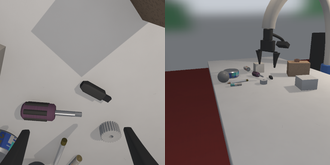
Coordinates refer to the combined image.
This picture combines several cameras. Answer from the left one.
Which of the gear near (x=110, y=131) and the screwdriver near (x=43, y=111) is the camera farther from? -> The gear
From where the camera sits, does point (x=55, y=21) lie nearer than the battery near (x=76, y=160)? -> Yes
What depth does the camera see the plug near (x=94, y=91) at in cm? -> Roughly 16.9 cm
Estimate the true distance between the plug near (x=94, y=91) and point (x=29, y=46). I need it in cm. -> Roughly 9.6 cm
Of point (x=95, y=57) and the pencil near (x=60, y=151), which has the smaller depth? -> Point (x=95, y=57)
